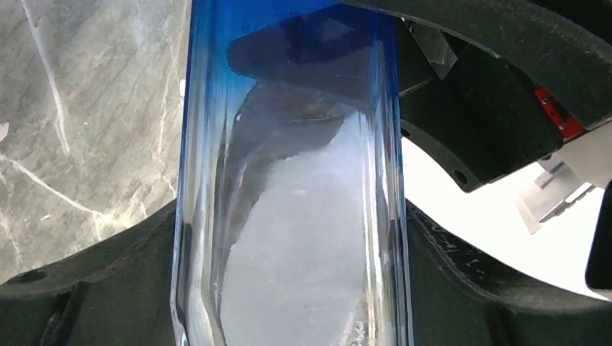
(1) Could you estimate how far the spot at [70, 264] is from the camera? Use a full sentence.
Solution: In camera coordinates, the spot at [70, 264] has a depth of 8.5 cm.
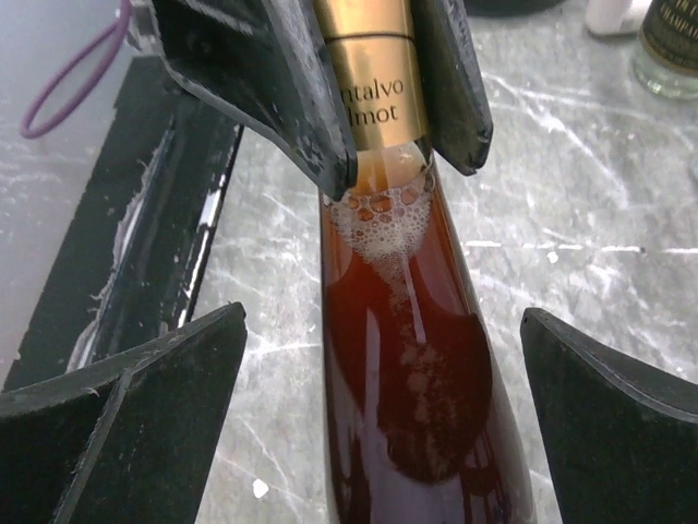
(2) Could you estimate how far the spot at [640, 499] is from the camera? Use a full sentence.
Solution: In camera coordinates, the spot at [640, 499] has a depth of 7.1 cm.
